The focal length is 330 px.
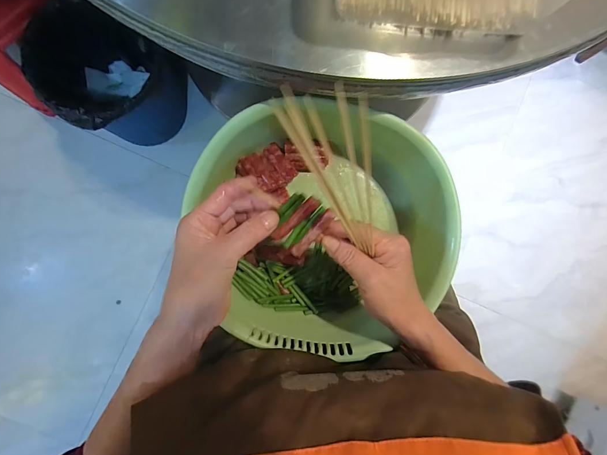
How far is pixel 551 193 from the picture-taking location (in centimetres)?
103.0

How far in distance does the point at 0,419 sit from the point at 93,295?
1.322ft

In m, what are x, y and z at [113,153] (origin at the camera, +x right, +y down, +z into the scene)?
(-0.529, -0.207, 0.921)

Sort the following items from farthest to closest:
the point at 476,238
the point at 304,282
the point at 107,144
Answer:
the point at 476,238, the point at 107,144, the point at 304,282

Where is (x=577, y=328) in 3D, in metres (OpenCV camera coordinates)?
(0.823, 0.304, 1.013)

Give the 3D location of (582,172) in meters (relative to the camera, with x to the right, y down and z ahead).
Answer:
(0.861, -0.171, 1.033)

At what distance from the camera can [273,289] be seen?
1.398 feet

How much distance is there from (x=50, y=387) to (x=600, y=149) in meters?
1.800

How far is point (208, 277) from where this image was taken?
0.856 feet

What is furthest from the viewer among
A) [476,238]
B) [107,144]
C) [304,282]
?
[476,238]

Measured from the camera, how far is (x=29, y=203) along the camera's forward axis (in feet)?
3.070

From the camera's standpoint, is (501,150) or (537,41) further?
(501,150)

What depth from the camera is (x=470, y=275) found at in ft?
3.296

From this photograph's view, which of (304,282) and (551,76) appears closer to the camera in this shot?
(304,282)

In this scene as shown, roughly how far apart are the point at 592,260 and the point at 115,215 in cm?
144.7

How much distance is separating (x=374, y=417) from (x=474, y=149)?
1.011 m

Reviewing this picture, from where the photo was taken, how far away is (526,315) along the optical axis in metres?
1.010

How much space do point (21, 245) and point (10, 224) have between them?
6.6 cm

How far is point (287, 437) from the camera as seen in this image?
221 mm

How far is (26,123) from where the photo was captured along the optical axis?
925 millimetres

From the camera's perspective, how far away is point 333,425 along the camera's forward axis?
0.225 m

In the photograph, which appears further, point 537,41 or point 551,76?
point 551,76

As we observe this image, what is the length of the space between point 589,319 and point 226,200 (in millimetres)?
1217
